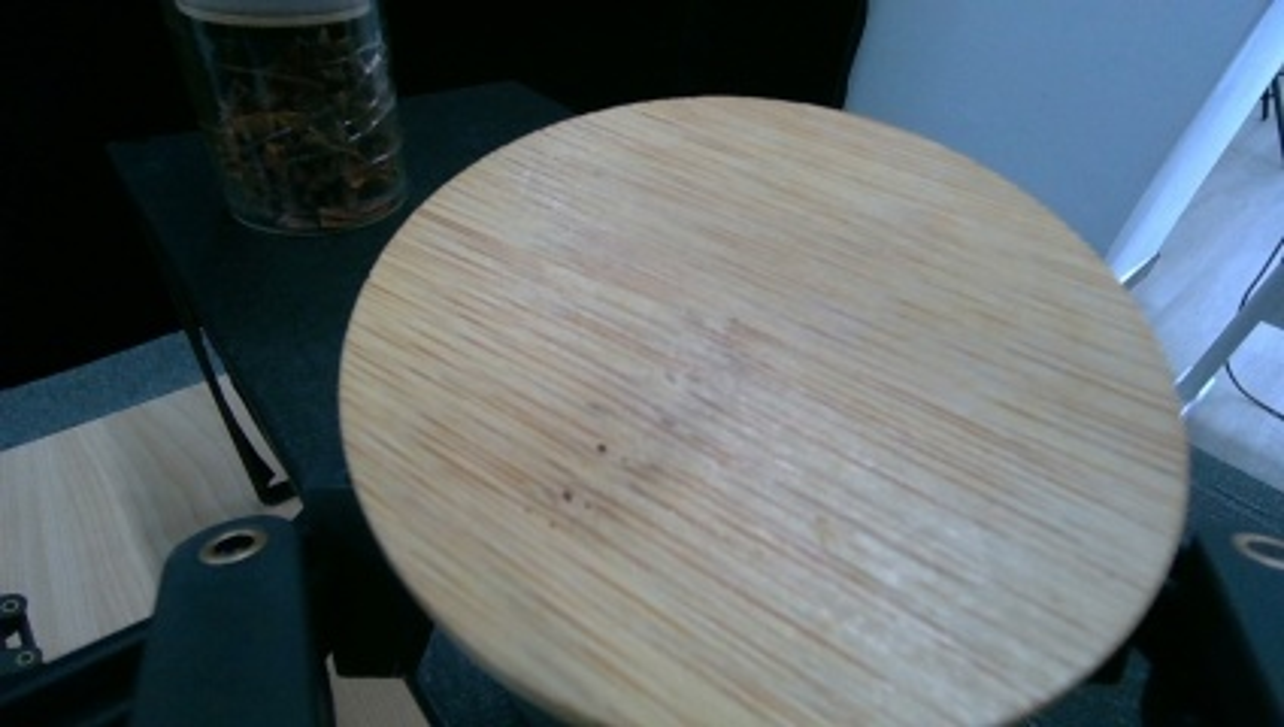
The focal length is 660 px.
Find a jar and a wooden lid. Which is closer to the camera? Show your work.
Jar: at (292, 92), depth ≈ 21.0 cm
Wooden lid: at (764, 440), depth ≈ 6.7 cm
Compare the depths: 6.7 < 21.0
Closer to the camera: wooden lid
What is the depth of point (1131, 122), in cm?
129.1
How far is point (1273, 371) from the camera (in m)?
1.68
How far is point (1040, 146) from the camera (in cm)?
141.9
